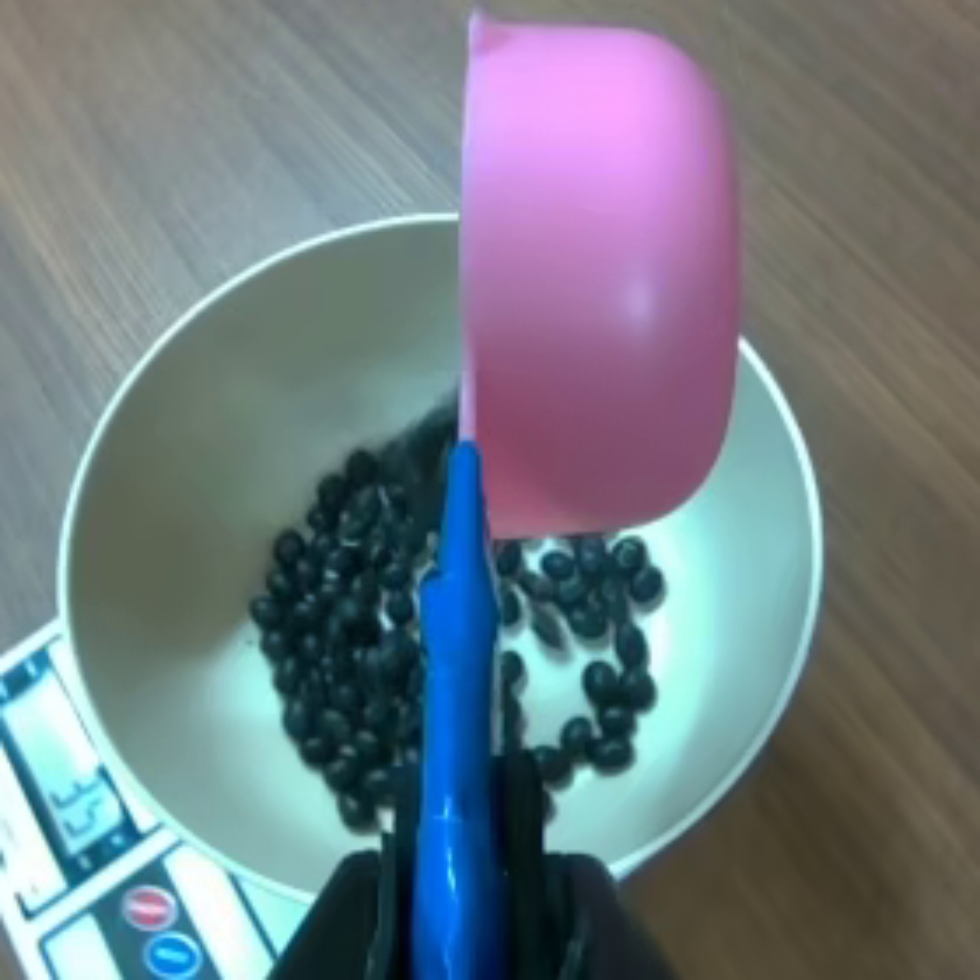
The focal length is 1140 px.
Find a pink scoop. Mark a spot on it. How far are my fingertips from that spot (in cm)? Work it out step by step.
Where the fingertips would meet: pixel (475, 912), depth ~ 9.5 cm
Pink scoop: pixel (596, 159), depth ~ 13.2 cm
Ahead = object depth - fingertip depth = 13.2 - 9.5 = 3.7 cm
Right of the fingertips ~ 1.4 cm
Down from the fingertips ~ -7.4 cm
Distance = sqrt(ahead**2 + right**2 + down**2) = sqrt(3.7**2 + 1.4**2 + (-7.4)**2) = 8.4 cm
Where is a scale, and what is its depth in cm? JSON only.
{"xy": [152, 936], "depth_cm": 29.8}
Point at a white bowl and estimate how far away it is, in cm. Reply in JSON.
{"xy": [299, 369], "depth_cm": 31.0}
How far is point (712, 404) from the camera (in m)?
0.140
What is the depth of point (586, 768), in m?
0.286
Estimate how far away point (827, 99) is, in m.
0.421
